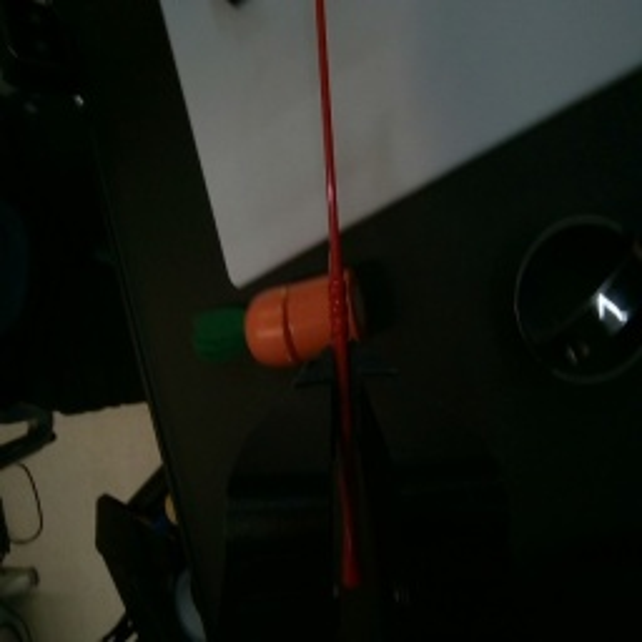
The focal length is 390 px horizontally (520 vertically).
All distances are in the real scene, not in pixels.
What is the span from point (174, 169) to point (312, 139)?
116 millimetres

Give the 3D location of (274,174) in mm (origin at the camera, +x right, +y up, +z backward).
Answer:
(-33, 74, -262)

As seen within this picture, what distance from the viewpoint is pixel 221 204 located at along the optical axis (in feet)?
0.921

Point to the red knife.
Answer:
[334,239]

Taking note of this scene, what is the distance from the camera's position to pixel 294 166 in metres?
0.255

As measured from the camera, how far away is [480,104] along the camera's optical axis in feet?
0.681

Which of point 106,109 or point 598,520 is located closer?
point 598,520

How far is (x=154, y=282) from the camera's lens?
12.34 inches

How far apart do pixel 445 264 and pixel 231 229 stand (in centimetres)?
14.8

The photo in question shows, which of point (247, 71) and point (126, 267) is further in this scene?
point (126, 267)

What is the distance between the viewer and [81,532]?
4.731 ft

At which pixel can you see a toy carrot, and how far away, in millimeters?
(302, 322), 225 millimeters

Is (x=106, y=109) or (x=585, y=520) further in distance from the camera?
(x=106, y=109)

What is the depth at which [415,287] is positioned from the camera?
0.230 m

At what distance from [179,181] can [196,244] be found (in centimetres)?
3.9

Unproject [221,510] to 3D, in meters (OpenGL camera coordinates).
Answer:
(-0.079, -0.109, -0.303)

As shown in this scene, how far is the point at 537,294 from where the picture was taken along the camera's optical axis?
18.8cm

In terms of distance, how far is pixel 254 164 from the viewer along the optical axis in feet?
0.876

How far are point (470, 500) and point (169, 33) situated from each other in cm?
31.7
